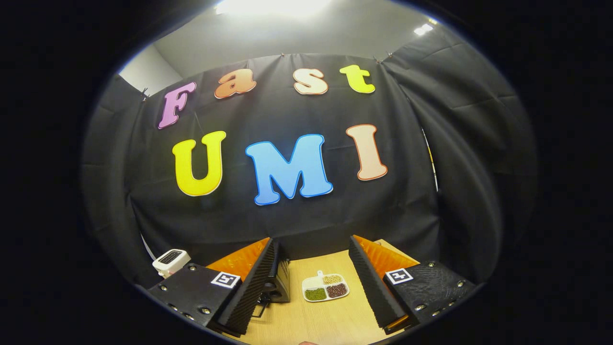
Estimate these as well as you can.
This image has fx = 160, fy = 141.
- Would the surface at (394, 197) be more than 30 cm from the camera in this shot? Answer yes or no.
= yes
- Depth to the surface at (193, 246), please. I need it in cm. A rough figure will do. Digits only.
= 54
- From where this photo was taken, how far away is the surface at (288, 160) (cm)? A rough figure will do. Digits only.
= 63
